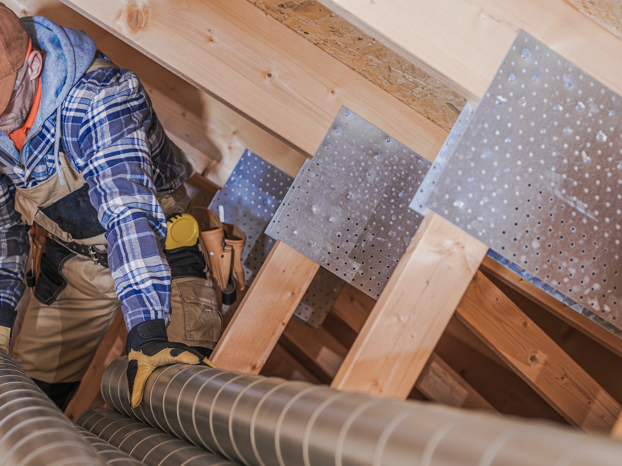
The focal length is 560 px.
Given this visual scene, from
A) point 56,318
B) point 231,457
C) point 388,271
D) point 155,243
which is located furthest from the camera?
point 56,318

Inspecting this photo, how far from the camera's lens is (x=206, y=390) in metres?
0.97

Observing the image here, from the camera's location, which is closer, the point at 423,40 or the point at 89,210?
the point at 423,40

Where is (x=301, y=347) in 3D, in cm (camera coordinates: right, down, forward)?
(-5, 62, 300)

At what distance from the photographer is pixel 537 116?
3.21 ft

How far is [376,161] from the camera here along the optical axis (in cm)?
154

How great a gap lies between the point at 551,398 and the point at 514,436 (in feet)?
5.06

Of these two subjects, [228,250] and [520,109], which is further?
[228,250]

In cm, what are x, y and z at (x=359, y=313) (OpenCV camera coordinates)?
(22, 37, 253)

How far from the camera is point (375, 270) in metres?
1.59

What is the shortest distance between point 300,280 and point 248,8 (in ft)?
2.54

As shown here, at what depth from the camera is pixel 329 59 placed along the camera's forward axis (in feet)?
4.95

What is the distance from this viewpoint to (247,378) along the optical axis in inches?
37.1

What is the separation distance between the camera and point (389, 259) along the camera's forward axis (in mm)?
1585

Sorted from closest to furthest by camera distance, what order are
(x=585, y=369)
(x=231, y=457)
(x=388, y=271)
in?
(x=231, y=457)
(x=388, y=271)
(x=585, y=369)

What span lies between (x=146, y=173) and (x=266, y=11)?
522 millimetres

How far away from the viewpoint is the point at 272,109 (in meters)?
1.55

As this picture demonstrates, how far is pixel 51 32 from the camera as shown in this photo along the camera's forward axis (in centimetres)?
146

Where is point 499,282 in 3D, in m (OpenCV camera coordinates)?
(0.82, 0.22, 2.40)

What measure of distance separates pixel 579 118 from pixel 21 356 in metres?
1.88

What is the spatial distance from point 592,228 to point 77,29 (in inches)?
61.8

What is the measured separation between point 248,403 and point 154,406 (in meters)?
0.37

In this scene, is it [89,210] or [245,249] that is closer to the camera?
[89,210]
